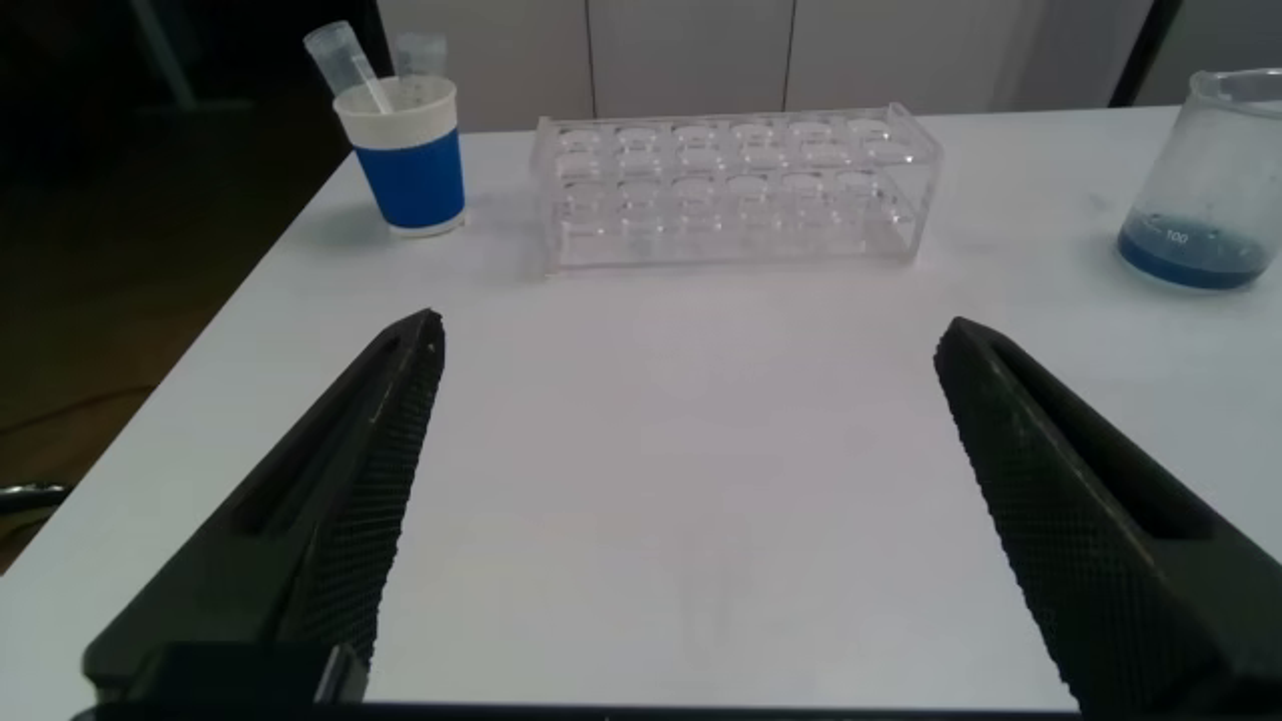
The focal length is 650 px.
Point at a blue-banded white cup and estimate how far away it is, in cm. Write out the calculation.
Position in the image: (407, 139)
Endpoints: (393, 78), (406, 236)
Size in pixels = sqrt((406 - 393)^2 + (236 - 78)^2) = 159 px
Real size ≈ 10.6 cm
Distance = focal length * real size / size in pixels = 650 * 10.6 / 159 = 43.3 cm
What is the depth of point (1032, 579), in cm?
8.8
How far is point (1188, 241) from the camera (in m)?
0.363
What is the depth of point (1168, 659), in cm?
6.5
